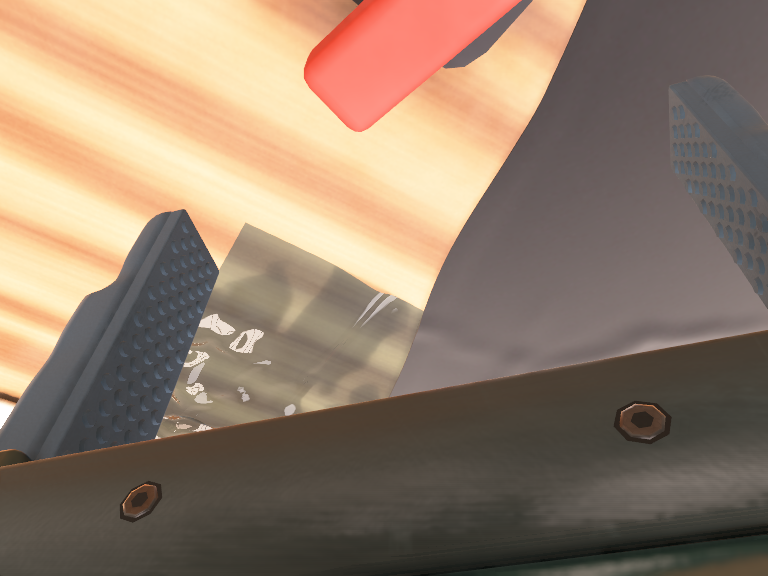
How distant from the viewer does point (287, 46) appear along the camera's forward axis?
276 mm

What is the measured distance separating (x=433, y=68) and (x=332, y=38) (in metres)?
0.035

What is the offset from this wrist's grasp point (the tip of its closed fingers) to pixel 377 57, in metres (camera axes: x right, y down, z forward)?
(-0.010, -0.052, 0.060)

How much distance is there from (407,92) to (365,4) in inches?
1.21

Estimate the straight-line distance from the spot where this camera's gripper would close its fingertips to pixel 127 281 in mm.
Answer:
67

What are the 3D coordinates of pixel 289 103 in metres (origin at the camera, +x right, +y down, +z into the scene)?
(-0.043, -0.083, 0.292)

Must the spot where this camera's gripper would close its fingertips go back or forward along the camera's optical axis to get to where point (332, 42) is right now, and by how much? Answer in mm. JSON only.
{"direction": "forward", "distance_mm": 61}

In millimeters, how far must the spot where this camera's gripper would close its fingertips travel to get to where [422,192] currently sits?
169

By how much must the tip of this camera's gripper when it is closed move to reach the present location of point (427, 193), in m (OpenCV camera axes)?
(0.013, -0.023, 0.167)

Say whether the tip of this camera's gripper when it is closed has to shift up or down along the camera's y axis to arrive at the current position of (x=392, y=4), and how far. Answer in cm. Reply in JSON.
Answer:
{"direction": "up", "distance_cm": 6.5}

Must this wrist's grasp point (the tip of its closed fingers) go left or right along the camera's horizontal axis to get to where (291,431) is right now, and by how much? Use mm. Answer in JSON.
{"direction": "left", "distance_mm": 18}

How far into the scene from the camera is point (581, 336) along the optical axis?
37.2 cm

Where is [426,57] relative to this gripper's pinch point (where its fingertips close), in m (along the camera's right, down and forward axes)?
(0.006, -0.052, 0.060)

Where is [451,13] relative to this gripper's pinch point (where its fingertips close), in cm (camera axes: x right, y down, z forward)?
(1.3, -6.2, 5.1)

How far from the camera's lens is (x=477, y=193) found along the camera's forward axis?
317 mm

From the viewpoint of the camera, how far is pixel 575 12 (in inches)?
10.43

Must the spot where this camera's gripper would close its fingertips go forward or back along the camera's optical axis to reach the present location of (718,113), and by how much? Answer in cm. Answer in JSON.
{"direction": "back", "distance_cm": 3.2}

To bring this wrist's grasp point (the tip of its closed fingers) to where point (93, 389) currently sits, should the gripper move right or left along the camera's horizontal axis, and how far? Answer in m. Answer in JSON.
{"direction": "left", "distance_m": 0.058}

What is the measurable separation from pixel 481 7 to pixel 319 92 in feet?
0.193

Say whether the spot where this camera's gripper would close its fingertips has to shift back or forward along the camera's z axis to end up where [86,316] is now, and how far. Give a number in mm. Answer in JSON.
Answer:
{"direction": "back", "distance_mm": 24}
